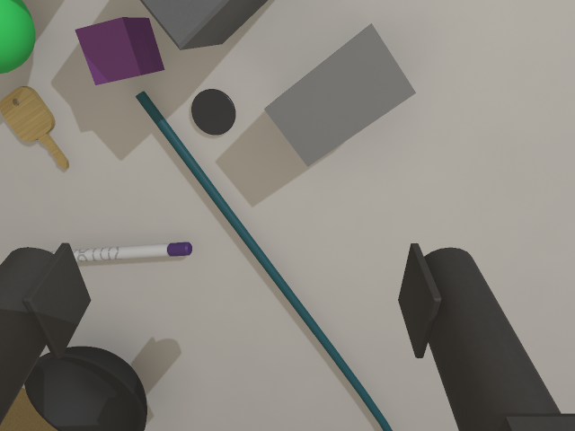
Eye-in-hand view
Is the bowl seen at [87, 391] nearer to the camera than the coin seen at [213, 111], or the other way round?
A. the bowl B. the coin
B
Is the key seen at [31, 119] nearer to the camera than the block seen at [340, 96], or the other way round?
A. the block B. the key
A
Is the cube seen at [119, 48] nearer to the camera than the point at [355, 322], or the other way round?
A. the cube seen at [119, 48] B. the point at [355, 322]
A
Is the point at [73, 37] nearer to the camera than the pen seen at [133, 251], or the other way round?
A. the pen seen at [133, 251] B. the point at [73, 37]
B
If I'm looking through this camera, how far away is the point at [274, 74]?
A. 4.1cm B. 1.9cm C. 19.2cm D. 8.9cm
C
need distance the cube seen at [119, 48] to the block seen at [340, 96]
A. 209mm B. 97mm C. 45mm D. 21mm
B
